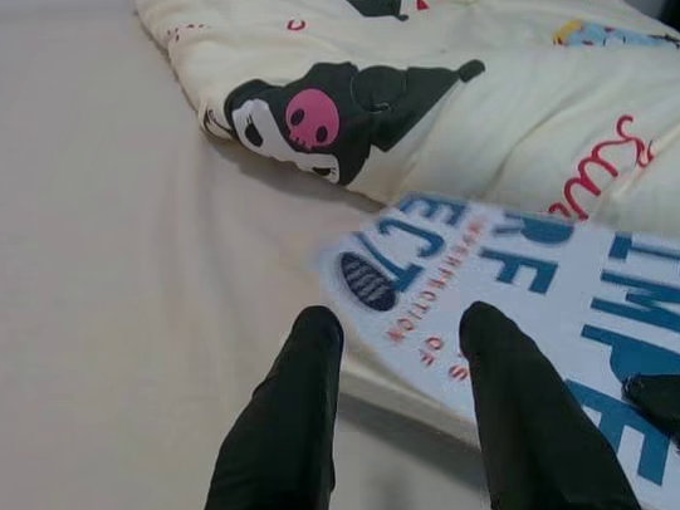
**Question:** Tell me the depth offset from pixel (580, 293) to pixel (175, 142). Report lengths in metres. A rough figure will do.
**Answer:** Approximately 0.22 m.

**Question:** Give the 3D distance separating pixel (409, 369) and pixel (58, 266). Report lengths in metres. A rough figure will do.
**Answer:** Approximately 0.26 m.

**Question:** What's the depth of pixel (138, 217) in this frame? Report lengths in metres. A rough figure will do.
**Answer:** Approximately 0.38 m.

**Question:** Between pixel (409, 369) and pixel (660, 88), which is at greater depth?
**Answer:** Pixel (660, 88).

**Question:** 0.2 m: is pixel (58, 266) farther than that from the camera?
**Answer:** Yes.

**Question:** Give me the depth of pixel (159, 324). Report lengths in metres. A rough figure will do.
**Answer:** Approximately 0.31 m.

